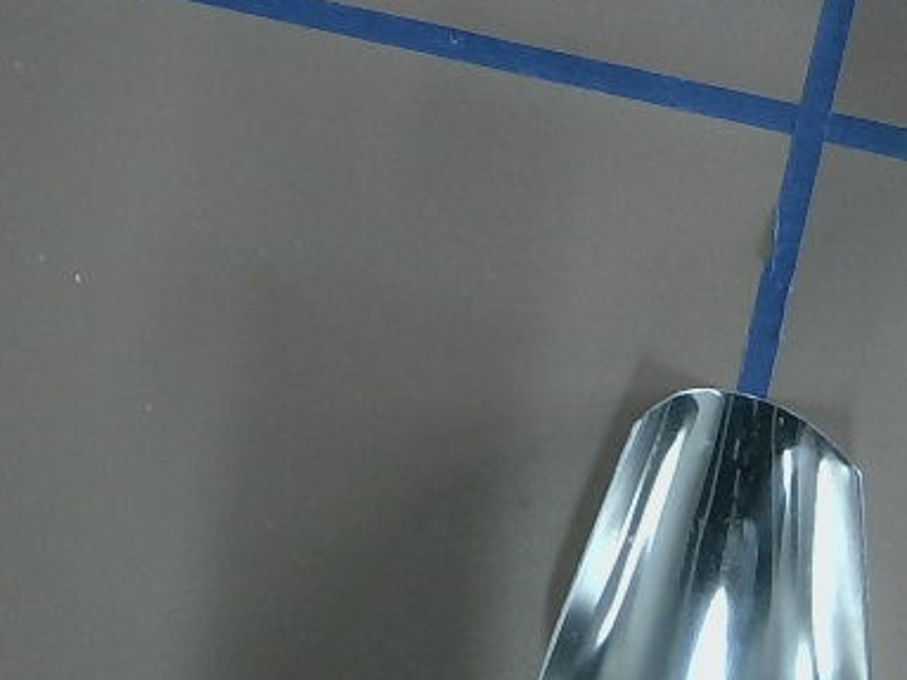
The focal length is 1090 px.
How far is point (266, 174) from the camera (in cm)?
35.3
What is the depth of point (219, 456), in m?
0.349
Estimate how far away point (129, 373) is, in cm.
35.1
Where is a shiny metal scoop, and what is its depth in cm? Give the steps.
Pixel: (706, 659)
Endpoints: (574, 584), (865, 584)
Size in the image = 865 − 574 = 291 px
Real size ≈ 8.7 cm
Depth = focal length × real size / size in the image = 1090 × 8.7 / 291 = 32.6 cm
